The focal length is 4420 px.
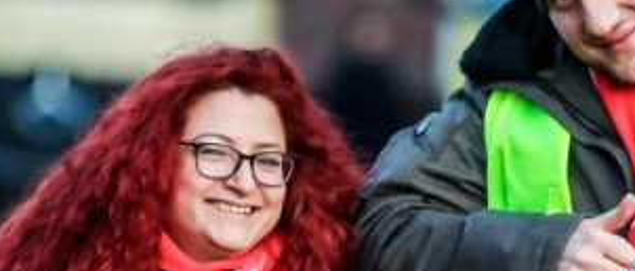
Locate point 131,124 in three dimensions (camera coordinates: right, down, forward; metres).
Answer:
(-0.29, -0.02, 6.86)

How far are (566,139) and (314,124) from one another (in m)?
0.51

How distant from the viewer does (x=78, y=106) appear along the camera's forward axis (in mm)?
19543

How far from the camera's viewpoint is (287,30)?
24.7m

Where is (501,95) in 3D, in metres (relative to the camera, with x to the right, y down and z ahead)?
(0.29, -0.06, 6.92)

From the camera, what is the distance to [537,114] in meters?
6.79

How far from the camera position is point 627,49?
648 cm

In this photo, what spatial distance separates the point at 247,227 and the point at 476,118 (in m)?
0.46

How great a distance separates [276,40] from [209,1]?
672 millimetres

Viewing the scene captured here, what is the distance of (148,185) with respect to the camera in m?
6.77

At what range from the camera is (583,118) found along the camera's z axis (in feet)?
21.9

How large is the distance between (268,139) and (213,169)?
123mm

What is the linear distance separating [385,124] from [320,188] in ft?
44.9

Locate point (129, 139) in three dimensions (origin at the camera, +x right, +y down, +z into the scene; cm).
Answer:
(-29, 1, 685)

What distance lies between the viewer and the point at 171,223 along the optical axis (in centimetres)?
686

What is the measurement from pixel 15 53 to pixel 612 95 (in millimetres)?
12989

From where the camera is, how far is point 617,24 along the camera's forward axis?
646 centimetres

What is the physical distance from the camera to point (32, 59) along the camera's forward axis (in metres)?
19.5
